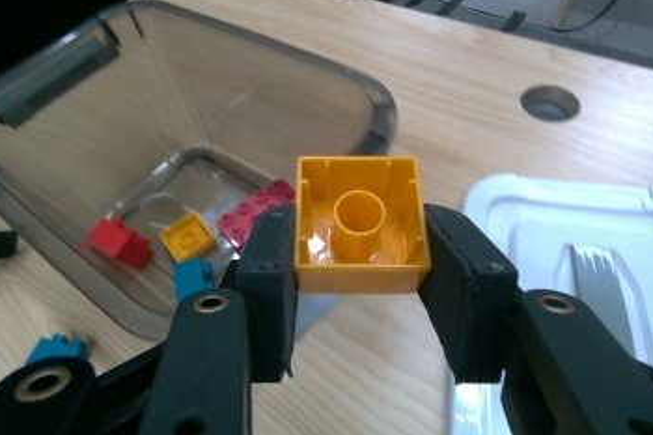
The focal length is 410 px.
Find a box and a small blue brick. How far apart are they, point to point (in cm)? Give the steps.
Box: pixel (165, 111), depth ≈ 34.3 cm
Small blue brick: pixel (193, 273), depth ≈ 28.0 cm
Gap in the image plane ≈ 13.6 cm
Depth gap = 34.3 − 28.0 = 6.3 cm
Total distance = √(gap in the image plane² + depth gap²) = √(13.6² + 6.3²) = 15.0 cm
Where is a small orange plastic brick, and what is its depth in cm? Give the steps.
Position in the image: (187, 236)
Edges: (171, 250), (206, 226)
Span in the image = √((206 − 171)² + (250 − 226)²) = 42 px
Real span ≈ 3.1 cm
Distance = focal length × real span ÷ span in the image = 410 × 3.1 ÷ 42 = 30.3 cm
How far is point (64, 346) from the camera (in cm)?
26.7
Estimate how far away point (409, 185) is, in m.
0.10
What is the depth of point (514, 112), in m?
0.36
